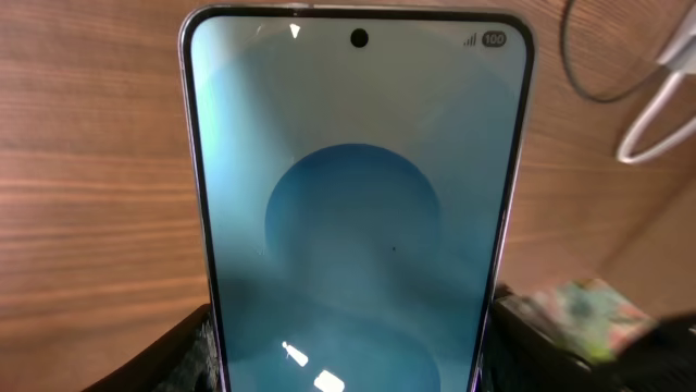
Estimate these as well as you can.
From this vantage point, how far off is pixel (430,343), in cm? 9.5 cm
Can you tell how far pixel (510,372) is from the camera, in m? 0.071 m
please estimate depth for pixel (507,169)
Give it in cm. 8.1 cm
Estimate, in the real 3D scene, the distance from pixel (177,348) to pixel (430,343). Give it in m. 0.062 m
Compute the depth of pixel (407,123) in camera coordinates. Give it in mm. 77 mm
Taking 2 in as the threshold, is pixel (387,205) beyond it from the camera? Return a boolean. True
